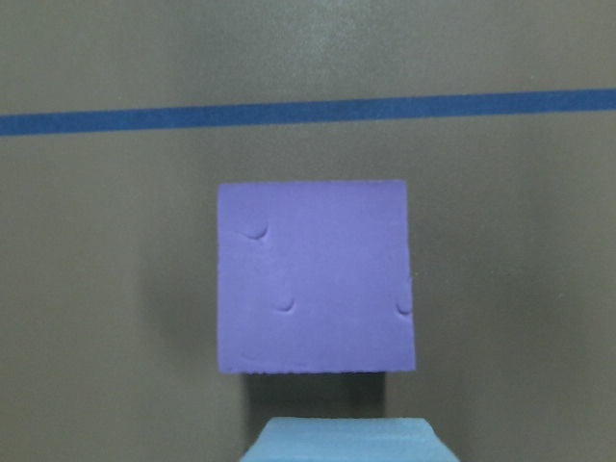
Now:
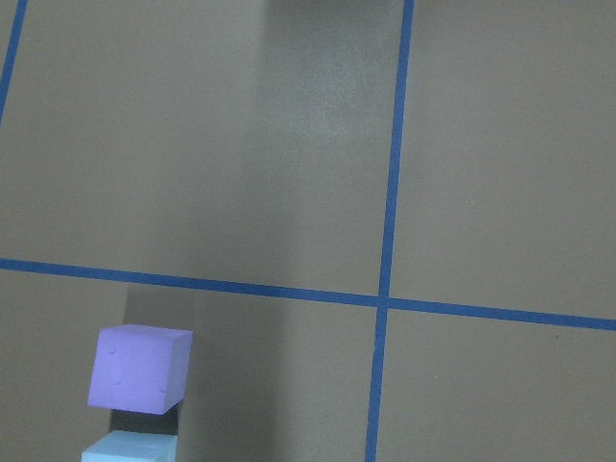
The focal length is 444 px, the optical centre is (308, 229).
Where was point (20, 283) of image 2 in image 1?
[13, 157]
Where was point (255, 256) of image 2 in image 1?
[481, 37]
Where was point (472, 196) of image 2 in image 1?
out of view
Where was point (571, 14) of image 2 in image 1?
out of view
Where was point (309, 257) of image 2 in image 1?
[592, 24]
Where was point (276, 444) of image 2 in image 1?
[593, 404]
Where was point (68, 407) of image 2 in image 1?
[152, 389]
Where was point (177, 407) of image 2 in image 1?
hidden
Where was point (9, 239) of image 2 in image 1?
out of view
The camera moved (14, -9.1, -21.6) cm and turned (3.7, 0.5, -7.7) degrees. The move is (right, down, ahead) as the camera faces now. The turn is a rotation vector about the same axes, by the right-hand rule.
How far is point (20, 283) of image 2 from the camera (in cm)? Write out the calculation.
Match in image 1: (13, 157)
Lens distortion: small
With the camera's turn undone = (13, 157) rotated by (-3.7, -0.5, 7.7) degrees = (21, 147)
Shift in y = 147 - 283 = -136 px
Pixels from centre = 147 - 229 = -82 px
Depth = (focal length * move down - pixels from centre * move ahead) / shift = (444 * (-9.1) - (-82) * (-21.6)) / (-136) = (-4040.4 - 1771.2) / (-136) = -5811.6 / (-136) = 42.7 cm
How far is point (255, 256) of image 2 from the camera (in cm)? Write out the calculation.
Match in image 1: (481, 37)
Lens distortion: small
With the camera's turn undone = (481, 37) rotated by (-3.7, -0.5, 7.7) degrees = (494, 94)
Shift in x = 494 - 255 = 239 px
Pixels from centre = 494 - 308 = 186 px
Depth = (focal length * move right - pixels from centre * move ahead) / shift = (444 * 14 - 186 * (-21.6)) / 239 = (6216 - (-4017.6)) / 239 = 10233.6 / 239 = 42.8 cm
